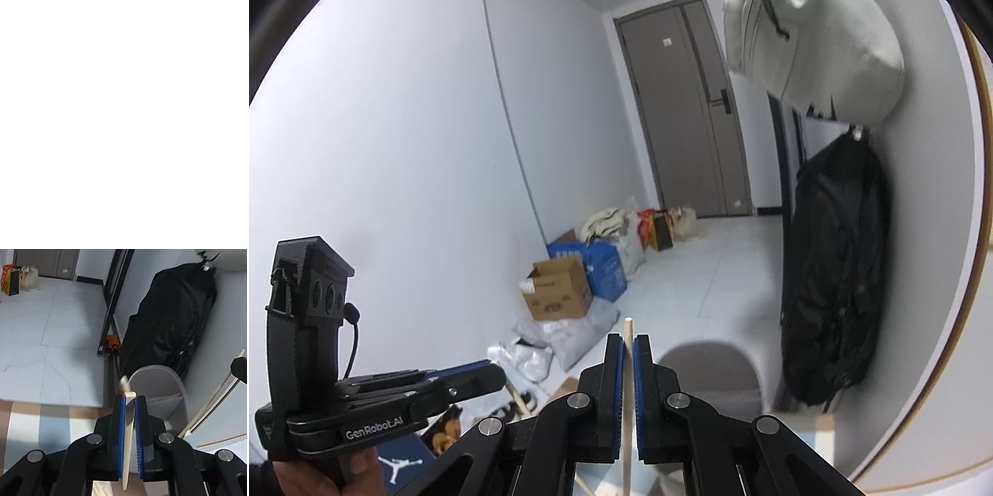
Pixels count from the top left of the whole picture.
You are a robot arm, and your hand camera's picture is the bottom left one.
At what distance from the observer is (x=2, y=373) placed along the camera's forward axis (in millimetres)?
890

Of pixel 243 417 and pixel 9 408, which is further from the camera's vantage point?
pixel 243 417

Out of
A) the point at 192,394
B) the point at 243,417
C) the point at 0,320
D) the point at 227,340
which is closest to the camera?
the point at 227,340

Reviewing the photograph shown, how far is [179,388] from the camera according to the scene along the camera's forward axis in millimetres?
310

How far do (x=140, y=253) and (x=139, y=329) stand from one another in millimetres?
800

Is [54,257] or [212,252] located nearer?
[212,252]

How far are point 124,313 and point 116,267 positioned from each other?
0.927m

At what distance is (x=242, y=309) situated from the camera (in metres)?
0.390

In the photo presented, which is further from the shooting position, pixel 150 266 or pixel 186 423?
pixel 150 266

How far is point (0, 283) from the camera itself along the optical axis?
1.164 m

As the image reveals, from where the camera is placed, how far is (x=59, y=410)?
1.281 feet

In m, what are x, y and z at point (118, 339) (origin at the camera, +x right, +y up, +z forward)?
(-0.034, 0.227, 1.306)

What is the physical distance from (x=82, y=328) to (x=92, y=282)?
1188mm

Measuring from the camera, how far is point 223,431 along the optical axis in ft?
2.328

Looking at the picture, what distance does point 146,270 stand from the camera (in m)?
1.001

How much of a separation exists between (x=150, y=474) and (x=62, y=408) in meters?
0.361

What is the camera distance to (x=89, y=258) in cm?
204.1

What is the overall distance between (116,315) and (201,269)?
3.539ft

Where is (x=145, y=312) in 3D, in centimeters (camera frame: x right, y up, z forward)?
(7.0, 18.9, 58.1)

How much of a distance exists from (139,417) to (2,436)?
12.95 inches

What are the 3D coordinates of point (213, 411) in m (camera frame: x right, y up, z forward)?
(0.267, -0.120, 0.519)

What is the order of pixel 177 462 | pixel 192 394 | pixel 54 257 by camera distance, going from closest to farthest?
pixel 177 462
pixel 192 394
pixel 54 257

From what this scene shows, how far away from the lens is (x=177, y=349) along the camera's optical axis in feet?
1.616
